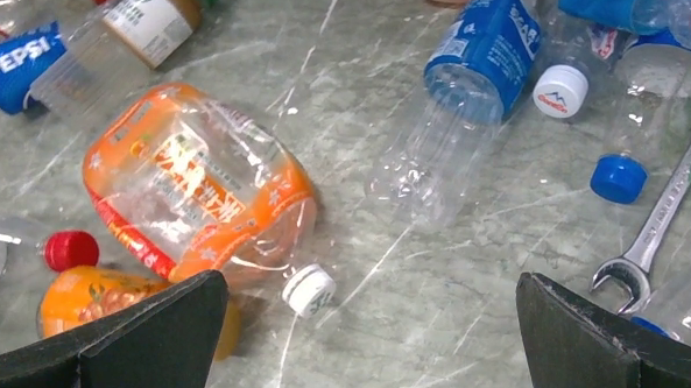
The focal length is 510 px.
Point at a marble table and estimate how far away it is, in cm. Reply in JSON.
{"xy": [388, 338], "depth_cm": 33.3}
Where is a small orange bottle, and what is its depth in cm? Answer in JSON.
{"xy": [90, 298], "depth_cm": 31.0}
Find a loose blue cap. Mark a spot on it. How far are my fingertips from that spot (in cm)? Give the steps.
Where the fingertips would meet: at (370, 283), depth ≈ 14.9 cm
Loose blue cap: at (619, 178), depth ≈ 30.8 cm
Forward = object depth - fingertip depth = 30.8 - 14.9 = 15.9 cm
Right of the fingertips ≈ 14.6 cm
Down from the fingertips ≈ -4.4 cm
Distance = √(forward² + right² + down²) = √(15.9² + 14.6² + (-4.4)²) = 22.0 cm
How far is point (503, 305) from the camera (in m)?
0.327
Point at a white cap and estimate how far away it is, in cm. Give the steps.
Pixel: (309, 290)
Opposite edges: (289, 306), (327, 274)
Size in pixels = √((327 - 289)² + (306 - 274)²) = 50 px
True size ≈ 3.0 cm
Distance from the camera = focal length × true size / size in pixels = 510 × 3.0 / 50 = 30.6 cm
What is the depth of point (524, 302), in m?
0.141
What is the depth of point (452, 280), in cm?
33.8
